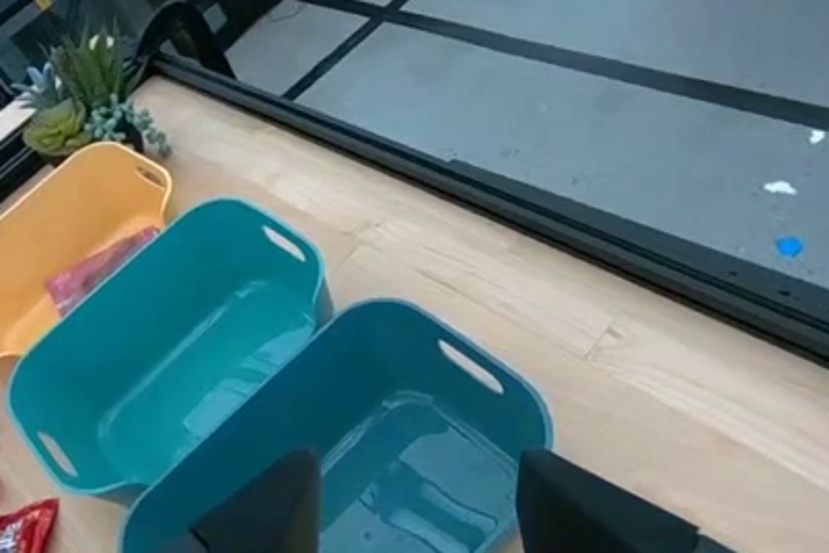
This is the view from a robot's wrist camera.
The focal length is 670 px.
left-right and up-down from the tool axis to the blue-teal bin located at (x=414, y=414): 0.8 in right, 4.8 in down
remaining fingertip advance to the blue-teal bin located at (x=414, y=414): 10.8 in
